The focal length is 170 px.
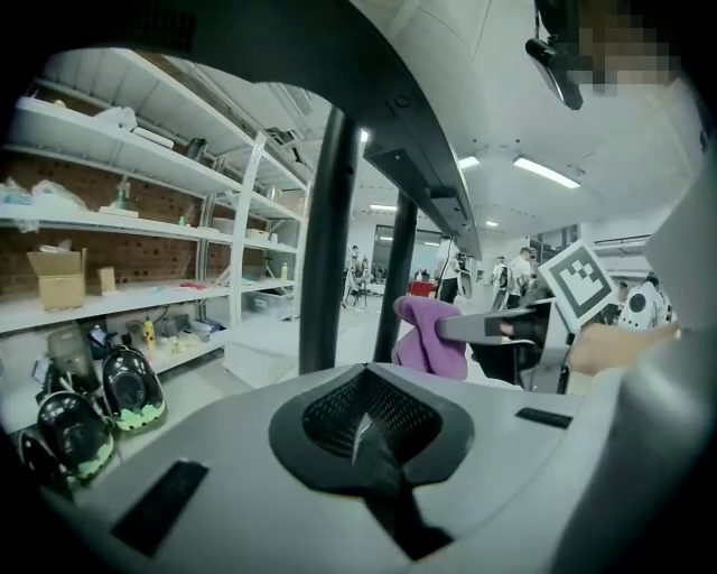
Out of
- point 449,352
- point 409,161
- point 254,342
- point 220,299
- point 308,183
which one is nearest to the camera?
point 409,161

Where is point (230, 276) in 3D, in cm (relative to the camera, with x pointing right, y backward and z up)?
(-109.8, -119.6, 5.7)

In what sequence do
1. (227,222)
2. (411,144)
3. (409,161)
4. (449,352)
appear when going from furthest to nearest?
1. (227,222)
2. (449,352)
3. (409,161)
4. (411,144)

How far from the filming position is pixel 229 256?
5.737 ft

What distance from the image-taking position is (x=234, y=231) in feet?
3.814

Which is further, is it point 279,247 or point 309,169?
point 309,169

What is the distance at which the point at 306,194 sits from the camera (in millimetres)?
2126

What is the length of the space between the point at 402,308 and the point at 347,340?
96.8 centimetres

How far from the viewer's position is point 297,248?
221.9cm

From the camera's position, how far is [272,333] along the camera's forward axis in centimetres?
114.2

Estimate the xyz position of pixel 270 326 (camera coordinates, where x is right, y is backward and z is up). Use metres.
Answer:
(-0.753, -1.265, -0.358)

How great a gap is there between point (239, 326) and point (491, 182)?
14.354 feet

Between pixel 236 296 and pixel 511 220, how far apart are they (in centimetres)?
617.0

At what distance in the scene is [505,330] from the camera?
13.6 cm

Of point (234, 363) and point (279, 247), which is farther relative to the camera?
point (279, 247)

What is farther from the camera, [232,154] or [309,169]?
[309,169]

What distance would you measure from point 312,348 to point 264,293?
6.415ft

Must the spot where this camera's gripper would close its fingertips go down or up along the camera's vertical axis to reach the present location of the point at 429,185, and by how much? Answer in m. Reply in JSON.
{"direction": "up", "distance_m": 0.174}

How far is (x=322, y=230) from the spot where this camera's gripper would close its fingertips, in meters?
0.137

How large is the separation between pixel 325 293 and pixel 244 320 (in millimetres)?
1918

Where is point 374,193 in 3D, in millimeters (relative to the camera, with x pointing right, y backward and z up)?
(331, -4223, 2418)

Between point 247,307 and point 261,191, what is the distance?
61.04 inches

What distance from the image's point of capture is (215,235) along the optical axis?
990 millimetres

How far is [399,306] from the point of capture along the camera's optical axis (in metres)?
0.229

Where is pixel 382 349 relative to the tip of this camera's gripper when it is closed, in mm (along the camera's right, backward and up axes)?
(38, -256, -96)

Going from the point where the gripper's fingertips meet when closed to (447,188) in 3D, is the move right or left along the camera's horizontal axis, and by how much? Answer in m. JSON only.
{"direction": "right", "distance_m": 0.097}

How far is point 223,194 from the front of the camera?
131.4 cm
